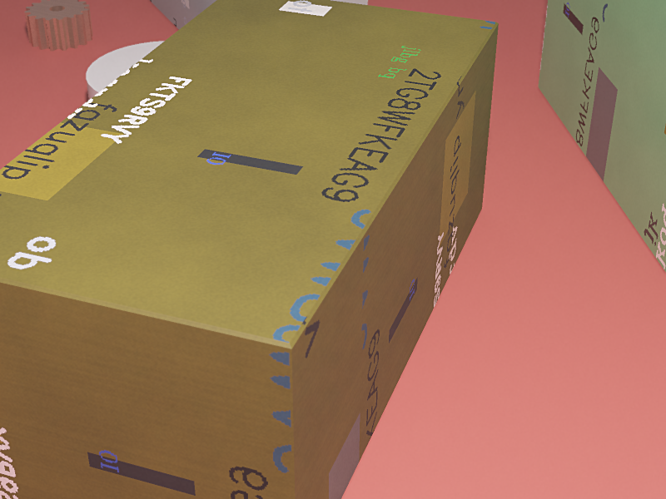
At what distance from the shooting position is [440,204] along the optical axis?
1.137ft

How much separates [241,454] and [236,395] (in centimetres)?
1.7

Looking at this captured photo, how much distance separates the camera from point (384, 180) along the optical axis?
28.8 cm

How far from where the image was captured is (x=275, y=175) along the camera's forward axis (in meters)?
0.29

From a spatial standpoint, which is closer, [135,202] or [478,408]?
[135,202]

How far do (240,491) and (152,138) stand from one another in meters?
0.10

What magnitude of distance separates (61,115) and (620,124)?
0.24 metres

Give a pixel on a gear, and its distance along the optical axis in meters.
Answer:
[58, 24], 0.546 meters

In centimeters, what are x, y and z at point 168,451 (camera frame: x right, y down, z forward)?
(-3.9, 4.7, 25.9)

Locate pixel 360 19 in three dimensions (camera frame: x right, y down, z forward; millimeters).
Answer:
(10, -80, 383)

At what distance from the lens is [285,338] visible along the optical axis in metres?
0.23

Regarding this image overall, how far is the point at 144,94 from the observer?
13.04 inches

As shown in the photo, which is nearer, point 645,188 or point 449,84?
point 449,84

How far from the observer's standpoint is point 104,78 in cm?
47.9

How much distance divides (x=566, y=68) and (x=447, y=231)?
145 mm

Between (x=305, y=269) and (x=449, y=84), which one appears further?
(x=449, y=84)

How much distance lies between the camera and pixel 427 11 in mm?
601

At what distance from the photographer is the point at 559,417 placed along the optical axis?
32.4 cm
